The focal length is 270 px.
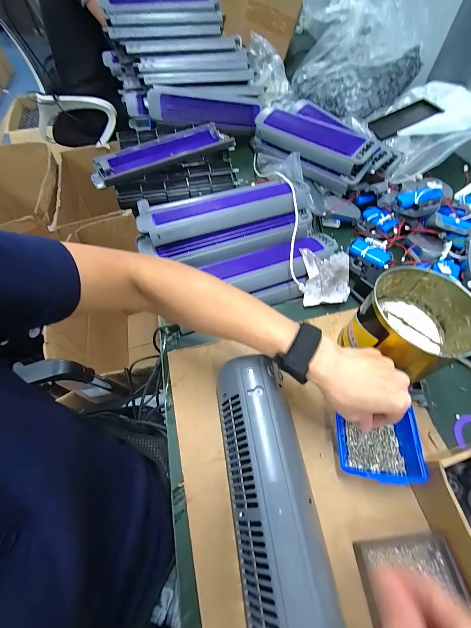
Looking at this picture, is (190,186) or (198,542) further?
(190,186)

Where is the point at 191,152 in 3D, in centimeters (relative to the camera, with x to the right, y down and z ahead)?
(-8.4, -30.6, 50.6)

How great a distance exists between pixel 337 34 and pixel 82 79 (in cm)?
101.7

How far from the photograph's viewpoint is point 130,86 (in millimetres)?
676

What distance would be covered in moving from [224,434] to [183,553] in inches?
5.17

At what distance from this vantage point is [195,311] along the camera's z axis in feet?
0.889

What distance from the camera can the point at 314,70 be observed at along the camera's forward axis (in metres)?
0.659

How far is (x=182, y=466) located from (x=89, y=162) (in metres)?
1.136

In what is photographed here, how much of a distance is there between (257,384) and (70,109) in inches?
48.86

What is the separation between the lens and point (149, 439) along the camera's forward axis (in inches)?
15.14

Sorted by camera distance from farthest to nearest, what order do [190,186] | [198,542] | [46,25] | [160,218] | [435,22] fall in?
1. [46,25]
2. [435,22]
3. [190,186]
4. [160,218]
5. [198,542]

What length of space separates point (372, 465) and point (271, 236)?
353mm

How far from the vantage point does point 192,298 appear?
0.268 m

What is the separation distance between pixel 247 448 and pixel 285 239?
0.330m

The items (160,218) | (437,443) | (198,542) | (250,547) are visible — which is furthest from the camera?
(160,218)

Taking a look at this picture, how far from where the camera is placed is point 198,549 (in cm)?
29.1

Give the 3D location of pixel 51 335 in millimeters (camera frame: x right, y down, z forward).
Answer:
(-459, 54, 667)

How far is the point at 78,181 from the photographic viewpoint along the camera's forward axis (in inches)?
42.13

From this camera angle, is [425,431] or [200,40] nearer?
[425,431]

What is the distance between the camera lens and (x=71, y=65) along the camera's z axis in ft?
3.465

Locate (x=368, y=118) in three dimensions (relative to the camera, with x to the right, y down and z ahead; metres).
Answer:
(0.323, -0.476, 0.651)

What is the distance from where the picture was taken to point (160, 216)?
0.438 m

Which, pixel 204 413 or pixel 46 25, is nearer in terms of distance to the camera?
pixel 204 413
